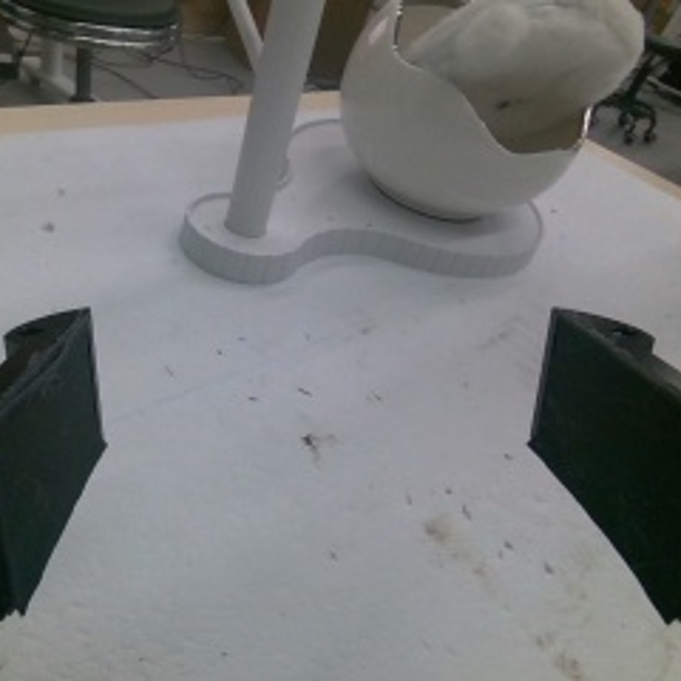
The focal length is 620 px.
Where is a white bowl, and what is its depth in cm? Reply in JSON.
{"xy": [429, 151], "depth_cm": 30.9}
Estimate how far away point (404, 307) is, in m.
0.30
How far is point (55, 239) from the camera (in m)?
0.27
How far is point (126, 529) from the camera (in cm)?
17.7
